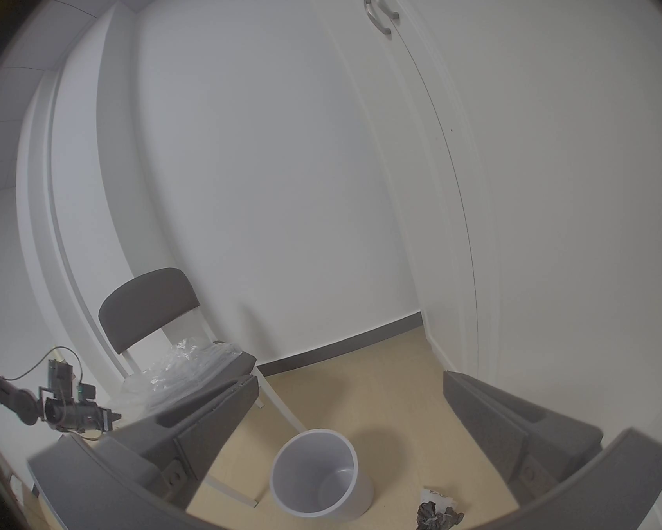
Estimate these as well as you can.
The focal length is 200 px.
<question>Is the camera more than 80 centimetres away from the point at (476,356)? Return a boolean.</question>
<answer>False</answer>
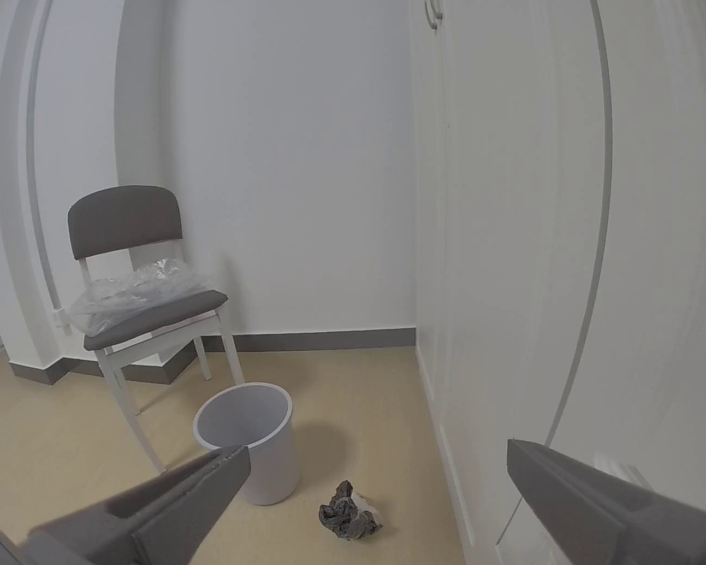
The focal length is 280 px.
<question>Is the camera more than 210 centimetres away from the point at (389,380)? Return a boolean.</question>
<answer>False</answer>
